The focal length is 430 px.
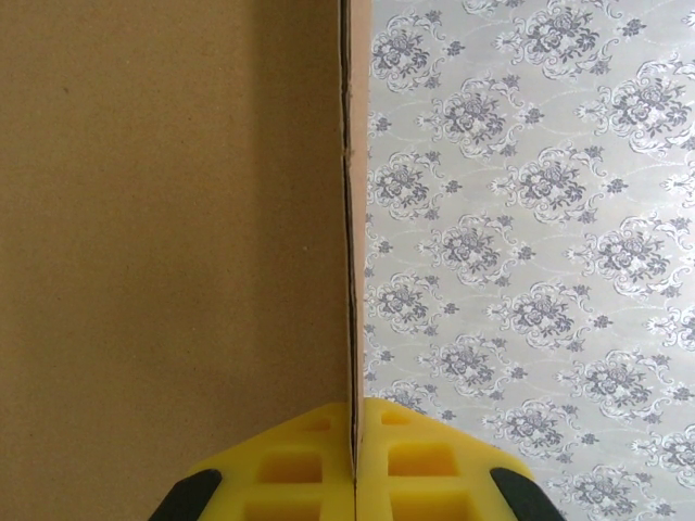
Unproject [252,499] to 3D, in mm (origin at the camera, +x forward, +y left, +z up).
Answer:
(59, 13, -33)

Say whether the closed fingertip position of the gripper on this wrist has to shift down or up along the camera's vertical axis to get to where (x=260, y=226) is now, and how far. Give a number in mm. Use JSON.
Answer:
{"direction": "up", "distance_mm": 45}

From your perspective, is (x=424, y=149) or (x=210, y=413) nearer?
(x=210, y=413)

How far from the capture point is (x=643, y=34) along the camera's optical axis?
0.312 m

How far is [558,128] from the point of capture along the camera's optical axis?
344 mm

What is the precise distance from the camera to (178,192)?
0.117 metres

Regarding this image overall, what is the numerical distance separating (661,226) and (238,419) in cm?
35.9

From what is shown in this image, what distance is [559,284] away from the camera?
371 millimetres

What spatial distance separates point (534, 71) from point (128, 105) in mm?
329

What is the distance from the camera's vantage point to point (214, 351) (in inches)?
4.86

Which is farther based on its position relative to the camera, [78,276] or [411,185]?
[411,185]

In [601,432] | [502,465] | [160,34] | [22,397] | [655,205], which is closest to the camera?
[502,465]

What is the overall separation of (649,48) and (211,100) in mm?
348

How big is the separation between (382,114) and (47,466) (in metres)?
0.350

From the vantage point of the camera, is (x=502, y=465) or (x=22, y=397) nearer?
(x=502, y=465)

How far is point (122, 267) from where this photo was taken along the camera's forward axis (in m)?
0.122

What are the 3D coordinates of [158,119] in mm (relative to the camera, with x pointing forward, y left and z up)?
(114, 52, 38)

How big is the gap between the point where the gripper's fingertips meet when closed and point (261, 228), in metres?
0.056

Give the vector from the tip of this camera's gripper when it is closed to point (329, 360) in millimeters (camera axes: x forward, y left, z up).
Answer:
(27, 7, 7)

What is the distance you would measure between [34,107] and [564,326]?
1.297 ft

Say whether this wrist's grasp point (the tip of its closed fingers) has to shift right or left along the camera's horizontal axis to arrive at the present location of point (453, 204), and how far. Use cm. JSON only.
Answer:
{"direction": "right", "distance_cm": 9.4}

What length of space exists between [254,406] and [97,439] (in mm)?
54

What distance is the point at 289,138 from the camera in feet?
0.369

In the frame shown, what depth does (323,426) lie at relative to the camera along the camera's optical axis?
80 millimetres

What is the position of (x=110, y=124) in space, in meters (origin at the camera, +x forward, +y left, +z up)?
(0.117, 0.066, 0.038)

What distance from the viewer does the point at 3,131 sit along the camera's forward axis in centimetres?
12.4

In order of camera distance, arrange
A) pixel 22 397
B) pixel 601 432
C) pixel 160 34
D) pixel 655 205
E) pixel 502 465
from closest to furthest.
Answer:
pixel 502 465 → pixel 160 34 → pixel 22 397 → pixel 655 205 → pixel 601 432
